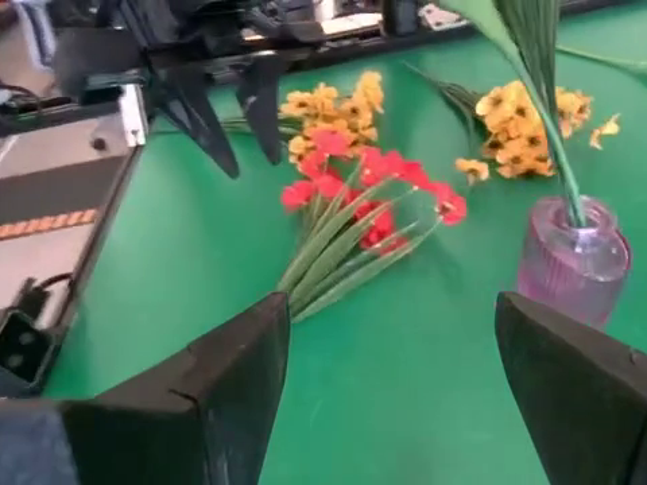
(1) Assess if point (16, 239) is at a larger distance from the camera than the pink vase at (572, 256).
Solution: yes
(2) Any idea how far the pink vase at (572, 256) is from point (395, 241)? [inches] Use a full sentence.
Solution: The straight-line distance between the pink vase at (572, 256) and point (395, 241) is 5.4 in.
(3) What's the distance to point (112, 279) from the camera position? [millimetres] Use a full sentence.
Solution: From where the picture was taken, point (112, 279) is about 399 mm away.
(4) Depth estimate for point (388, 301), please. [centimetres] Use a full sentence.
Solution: Seen from the camera, point (388, 301) lies at a depth of 31.7 cm.
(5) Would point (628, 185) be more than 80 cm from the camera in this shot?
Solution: no
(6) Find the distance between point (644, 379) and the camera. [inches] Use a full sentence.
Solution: From the viewpoint of this photo, point (644, 379) is 2.4 in away.
